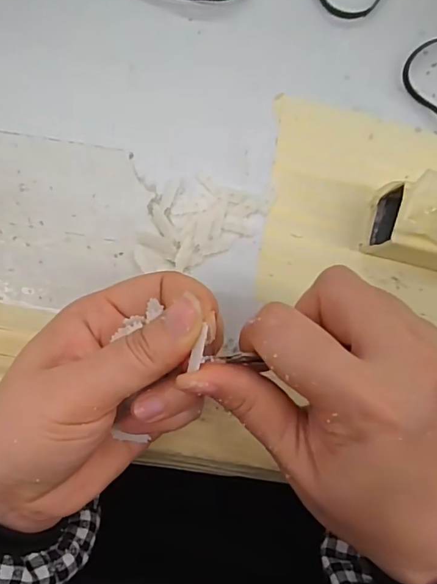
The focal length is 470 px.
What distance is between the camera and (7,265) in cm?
23.7

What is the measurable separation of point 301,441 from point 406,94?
0.654 feet

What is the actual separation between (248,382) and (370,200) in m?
0.14

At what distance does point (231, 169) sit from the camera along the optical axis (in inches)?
10.10

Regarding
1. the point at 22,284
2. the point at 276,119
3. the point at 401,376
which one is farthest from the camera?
the point at 276,119

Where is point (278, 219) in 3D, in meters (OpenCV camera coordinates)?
(0.030, -0.037, 0.259)

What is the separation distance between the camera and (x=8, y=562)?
0.574 ft

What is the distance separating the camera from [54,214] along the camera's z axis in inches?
9.56

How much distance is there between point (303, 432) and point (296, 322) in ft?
0.15

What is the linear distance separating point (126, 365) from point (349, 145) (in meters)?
0.18

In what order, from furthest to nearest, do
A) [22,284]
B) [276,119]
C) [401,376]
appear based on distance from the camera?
1. [276,119]
2. [22,284]
3. [401,376]

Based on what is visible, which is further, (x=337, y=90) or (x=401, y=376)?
(x=337, y=90)

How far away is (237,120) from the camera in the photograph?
260 mm

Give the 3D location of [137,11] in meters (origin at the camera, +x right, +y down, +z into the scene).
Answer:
(-0.043, -0.141, 0.255)

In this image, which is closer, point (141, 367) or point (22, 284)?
point (141, 367)

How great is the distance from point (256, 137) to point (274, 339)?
14.0cm

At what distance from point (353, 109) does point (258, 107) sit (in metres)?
0.05

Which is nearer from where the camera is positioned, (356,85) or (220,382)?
(220,382)

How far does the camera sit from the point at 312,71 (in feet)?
0.88

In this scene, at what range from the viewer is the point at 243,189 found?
0.838 feet

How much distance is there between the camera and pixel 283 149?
26.2 cm

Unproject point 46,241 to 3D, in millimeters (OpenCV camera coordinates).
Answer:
(-89, -25, 241)

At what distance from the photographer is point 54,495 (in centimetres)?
17.7
